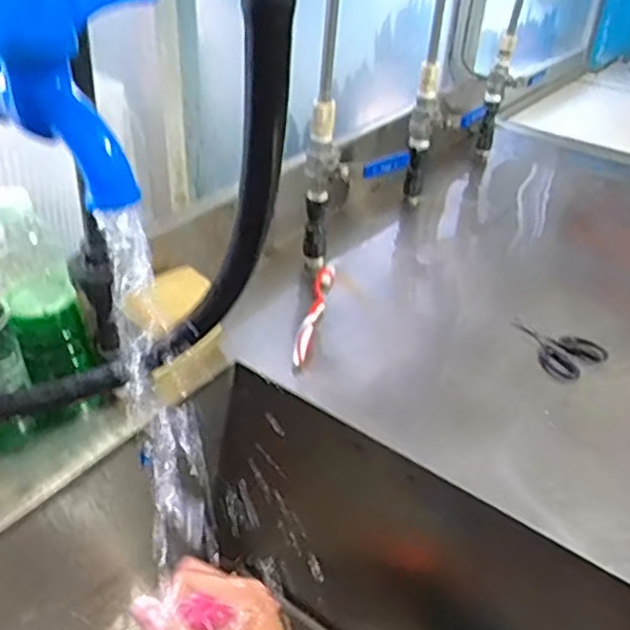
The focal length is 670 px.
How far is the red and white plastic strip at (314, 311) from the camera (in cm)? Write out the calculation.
Edges: (329, 264), (295, 370)
True size ~ 12.7 cm
Apparent size = sqrt((329 - 295)**2 + (370 - 264)**2) = 111 px
Distance = focal length * true size / apparent size = 670 * 12.7 / 111 = 76.7 cm
